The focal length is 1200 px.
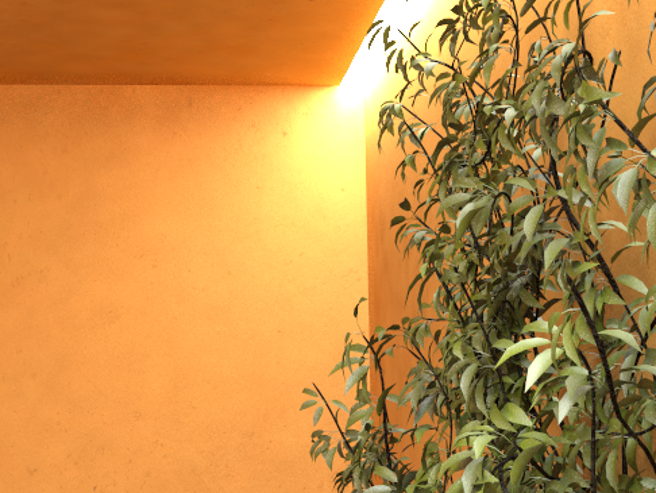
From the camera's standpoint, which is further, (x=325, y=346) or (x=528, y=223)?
(x=325, y=346)

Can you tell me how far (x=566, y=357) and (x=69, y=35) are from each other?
3.60 meters

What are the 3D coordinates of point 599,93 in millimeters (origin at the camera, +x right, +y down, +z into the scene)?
(372, -207, 1669)

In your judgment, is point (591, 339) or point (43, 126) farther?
point (43, 126)

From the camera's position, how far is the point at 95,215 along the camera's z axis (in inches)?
235

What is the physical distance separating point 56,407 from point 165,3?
220cm

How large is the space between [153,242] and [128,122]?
0.61 metres

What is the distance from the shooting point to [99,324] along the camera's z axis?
19.4ft

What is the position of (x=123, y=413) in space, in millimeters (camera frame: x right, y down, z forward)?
(-1017, 831, 5894)

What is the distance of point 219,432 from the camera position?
234 inches

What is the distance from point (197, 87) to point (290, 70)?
542 millimetres

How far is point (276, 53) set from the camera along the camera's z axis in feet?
18.0

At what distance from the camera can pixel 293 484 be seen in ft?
19.5

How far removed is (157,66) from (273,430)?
6.09 ft

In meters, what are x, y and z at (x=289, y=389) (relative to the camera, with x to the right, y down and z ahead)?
(-0.19, 0.72, 6.00)

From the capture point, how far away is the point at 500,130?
7.27 ft

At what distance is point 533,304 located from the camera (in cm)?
220

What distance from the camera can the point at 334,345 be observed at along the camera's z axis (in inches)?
238

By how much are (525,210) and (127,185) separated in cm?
394

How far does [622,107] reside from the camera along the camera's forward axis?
2.49m

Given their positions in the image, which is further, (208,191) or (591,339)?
(208,191)
